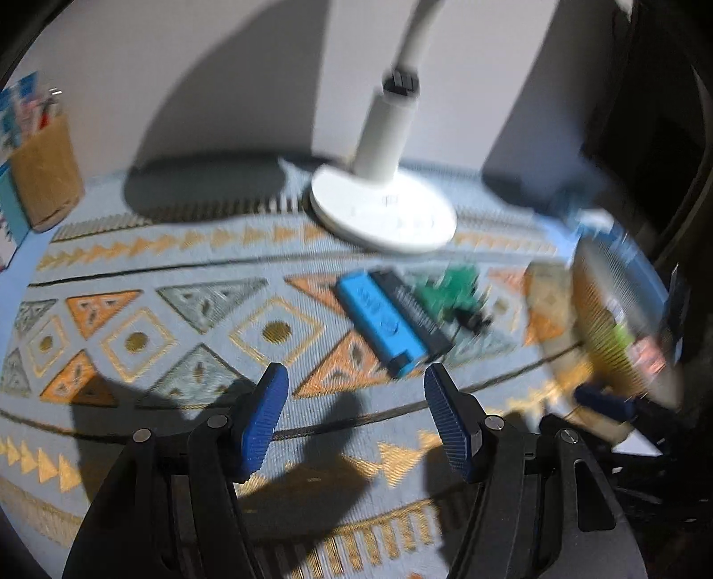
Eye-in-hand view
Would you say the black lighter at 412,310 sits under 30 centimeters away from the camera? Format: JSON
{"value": true}
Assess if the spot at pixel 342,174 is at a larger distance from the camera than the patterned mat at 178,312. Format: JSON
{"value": true}
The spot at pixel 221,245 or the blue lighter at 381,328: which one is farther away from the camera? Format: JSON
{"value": "spot at pixel 221,245"}
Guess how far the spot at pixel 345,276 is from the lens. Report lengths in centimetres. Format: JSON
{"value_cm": 19.6}
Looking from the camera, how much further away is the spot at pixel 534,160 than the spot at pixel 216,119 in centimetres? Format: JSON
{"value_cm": 13.2}
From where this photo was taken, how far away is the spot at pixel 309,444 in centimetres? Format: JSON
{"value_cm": 13.3}
